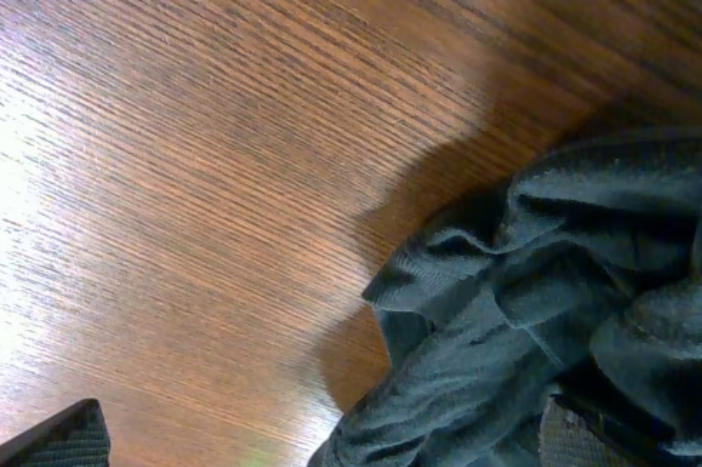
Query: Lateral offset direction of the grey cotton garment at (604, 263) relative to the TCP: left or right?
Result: I'd say right.
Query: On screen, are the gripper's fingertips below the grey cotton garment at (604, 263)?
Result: Yes.
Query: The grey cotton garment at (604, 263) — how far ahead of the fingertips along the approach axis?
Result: About 3.0 cm along the axis.
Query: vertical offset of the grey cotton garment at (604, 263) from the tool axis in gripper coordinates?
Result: It's 2.1 cm up.
